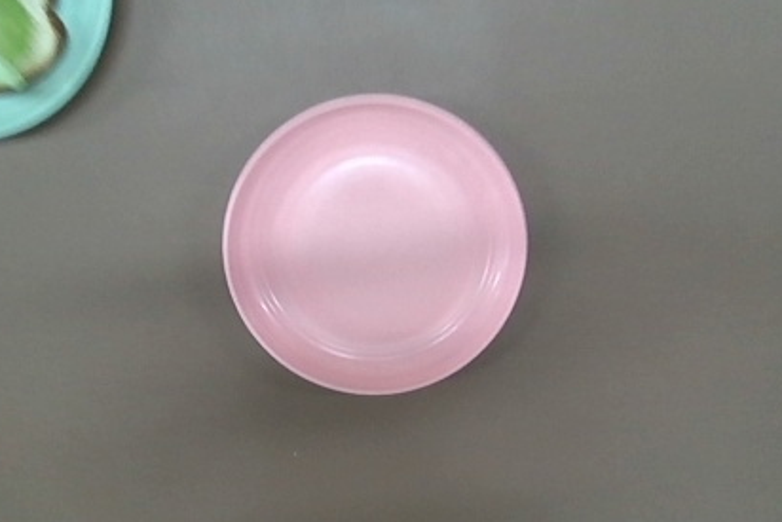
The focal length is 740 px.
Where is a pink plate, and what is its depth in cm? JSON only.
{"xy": [374, 243], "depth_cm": 50.0}
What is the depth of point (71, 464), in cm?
53.1
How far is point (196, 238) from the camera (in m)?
0.500
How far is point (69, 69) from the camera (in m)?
0.464
